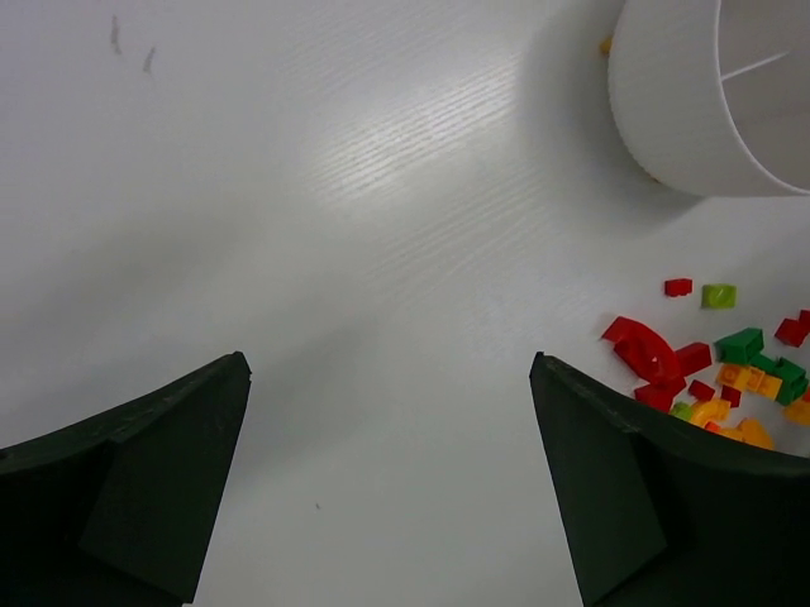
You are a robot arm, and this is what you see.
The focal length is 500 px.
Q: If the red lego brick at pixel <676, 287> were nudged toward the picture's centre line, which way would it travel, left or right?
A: Left.
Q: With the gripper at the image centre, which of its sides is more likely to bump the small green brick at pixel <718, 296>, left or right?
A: Right.
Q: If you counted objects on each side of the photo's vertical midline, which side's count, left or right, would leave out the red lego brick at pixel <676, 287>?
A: Left.
